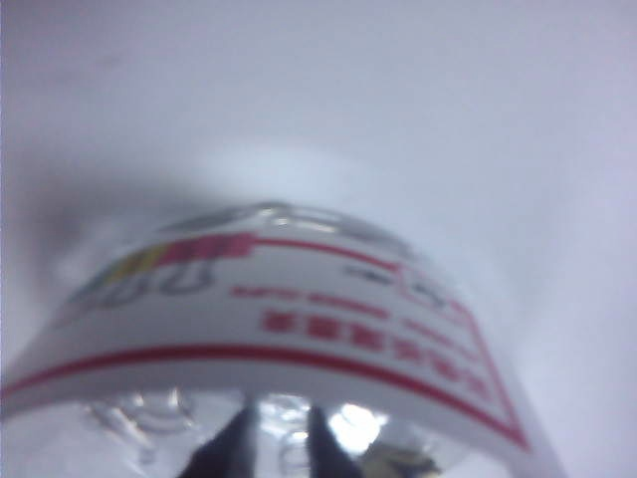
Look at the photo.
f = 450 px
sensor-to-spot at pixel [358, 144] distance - 74 mm
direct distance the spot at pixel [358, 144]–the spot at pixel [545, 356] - 61 mm
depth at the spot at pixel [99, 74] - 70 mm
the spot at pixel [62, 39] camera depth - 67 mm
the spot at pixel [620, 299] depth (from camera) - 88 mm
